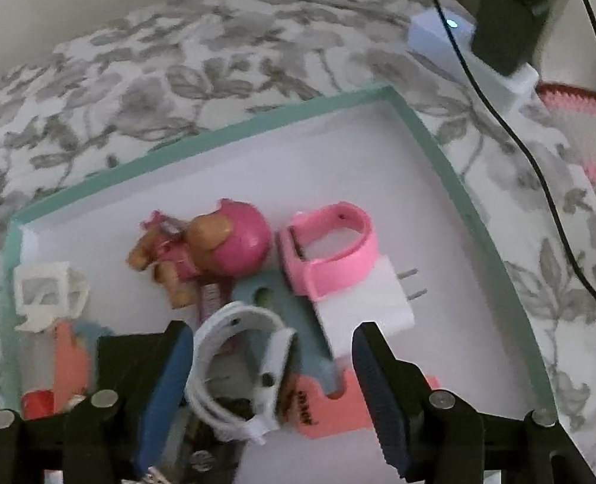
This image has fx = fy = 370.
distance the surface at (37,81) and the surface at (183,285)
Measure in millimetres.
374
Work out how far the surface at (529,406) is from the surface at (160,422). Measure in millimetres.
185
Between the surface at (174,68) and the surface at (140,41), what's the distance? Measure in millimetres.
106
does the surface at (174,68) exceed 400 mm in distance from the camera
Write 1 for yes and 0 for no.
0
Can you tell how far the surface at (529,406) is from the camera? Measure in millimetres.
155
